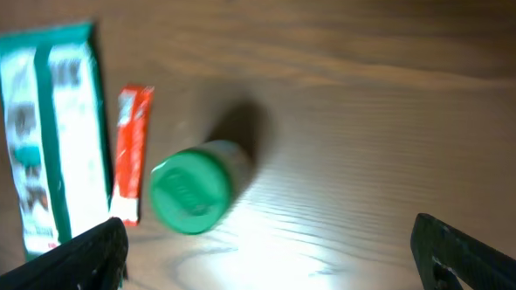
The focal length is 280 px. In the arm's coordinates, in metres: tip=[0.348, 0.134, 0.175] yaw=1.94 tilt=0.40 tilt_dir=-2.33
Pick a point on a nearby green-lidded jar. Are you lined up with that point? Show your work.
Nearby green-lidded jar: pixel (194, 189)
Going straight down, the gripper lands at: (299, 161)
Gap right in the image ≈ -0.073 m
Gap up in the image ≈ -0.012 m
Image right, in the arm's axes = (cos(yaw), sin(yaw)) = (cos(1.94), sin(1.94)) = (-0.361, 0.933)
Image up, in the arm's axes = (-sin(yaw), cos(yaw)) = (-0.933, -0.361)
Move = gap right * image right + gap up * image up = -0.073 * (-0.361, 0.933) + (-0.012) * (-0.933, -0.361) = (0.038, -0.064) m
Goal = tip + move = (0.348, 0.134) + (0.038, -0.064) = (0.386, 0.070) m
Distance to move = sqrt(0.038^2 + (-0.064)^2) = 0.074 m
Lined up (within 0.02 m)? 0.074 >= 0.02, so no
